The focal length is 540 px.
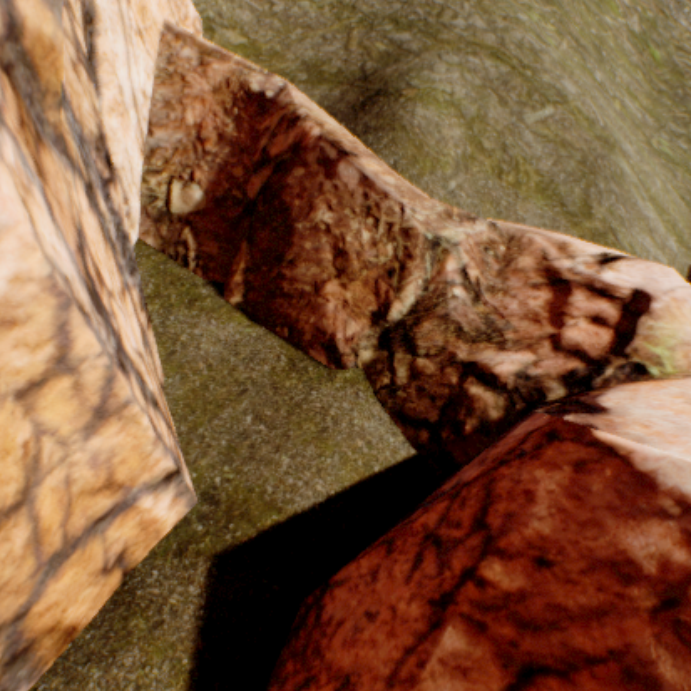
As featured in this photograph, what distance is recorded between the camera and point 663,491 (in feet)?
13.7

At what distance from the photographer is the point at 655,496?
4.17m

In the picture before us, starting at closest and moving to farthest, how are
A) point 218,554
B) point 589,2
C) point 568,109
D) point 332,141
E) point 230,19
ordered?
point 218,554
point 332,141
point 568,109
point 230,19
point 589,2

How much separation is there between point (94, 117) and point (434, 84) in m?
8.73

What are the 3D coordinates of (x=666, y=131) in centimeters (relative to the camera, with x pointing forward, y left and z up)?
(2057, -1218, 802)

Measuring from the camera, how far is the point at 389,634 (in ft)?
15.2

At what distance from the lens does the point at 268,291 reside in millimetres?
9459

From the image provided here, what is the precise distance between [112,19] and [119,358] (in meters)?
8.24

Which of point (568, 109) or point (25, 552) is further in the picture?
point (568, 109)

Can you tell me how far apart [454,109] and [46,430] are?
38.5 ft

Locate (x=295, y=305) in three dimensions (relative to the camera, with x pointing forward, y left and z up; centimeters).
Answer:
(921, 85, 64)

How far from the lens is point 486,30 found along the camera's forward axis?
16265mm

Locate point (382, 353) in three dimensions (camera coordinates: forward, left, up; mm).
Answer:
(8677, -601, -170)

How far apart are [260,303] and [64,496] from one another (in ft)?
16.5

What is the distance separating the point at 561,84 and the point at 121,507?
15.5 m

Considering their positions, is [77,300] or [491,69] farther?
[491,69]

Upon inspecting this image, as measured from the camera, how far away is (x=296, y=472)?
734 cm

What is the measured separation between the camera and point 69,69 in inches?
276

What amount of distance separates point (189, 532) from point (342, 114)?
10.3 metres

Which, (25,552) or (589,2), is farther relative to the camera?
(589,2)

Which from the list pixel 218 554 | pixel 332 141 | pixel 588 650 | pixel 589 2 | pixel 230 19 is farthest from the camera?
pixel 589 2

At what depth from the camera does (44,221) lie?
443 cm

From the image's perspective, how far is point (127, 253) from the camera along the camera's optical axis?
26.3 feet
